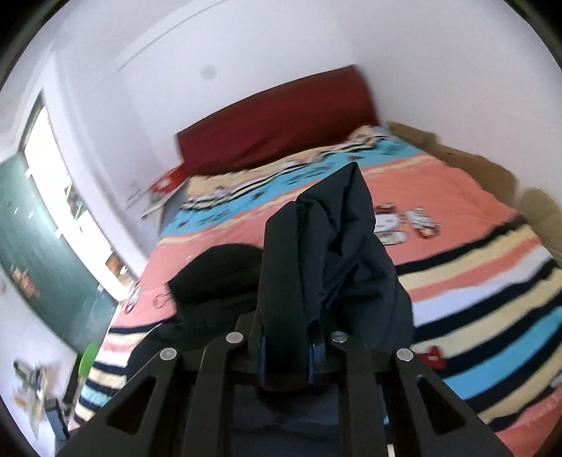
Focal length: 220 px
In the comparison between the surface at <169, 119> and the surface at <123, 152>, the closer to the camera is the surface at <123, 152>.
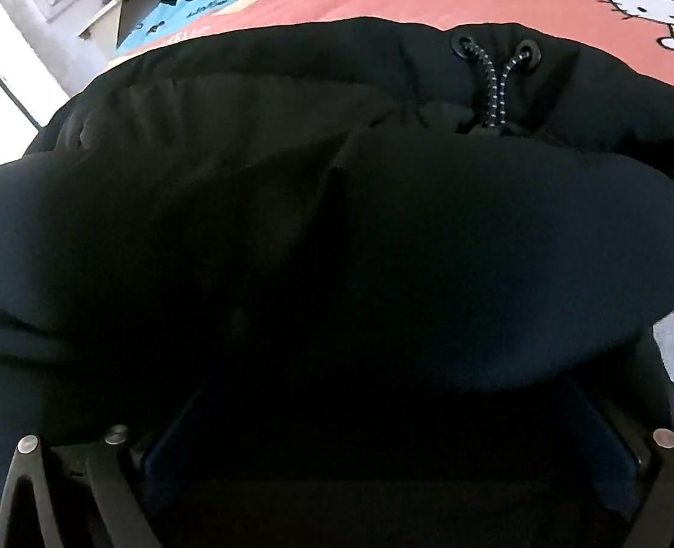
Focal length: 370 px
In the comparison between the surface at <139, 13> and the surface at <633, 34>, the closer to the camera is the surface at <633, 34>.
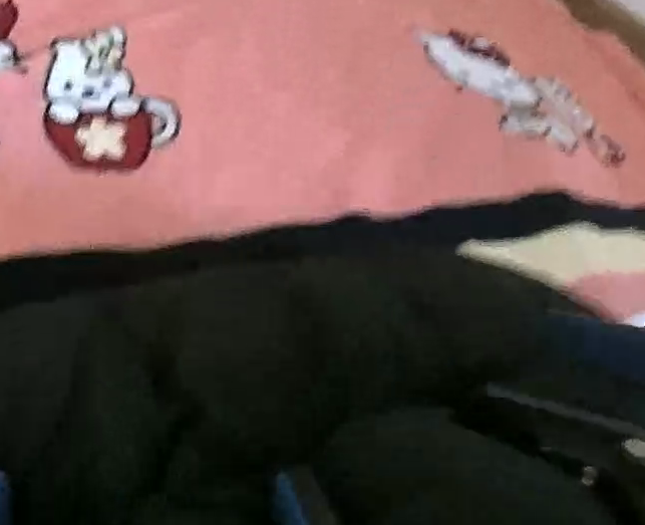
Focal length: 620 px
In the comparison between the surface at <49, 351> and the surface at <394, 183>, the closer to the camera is the surface at <49, 351>.
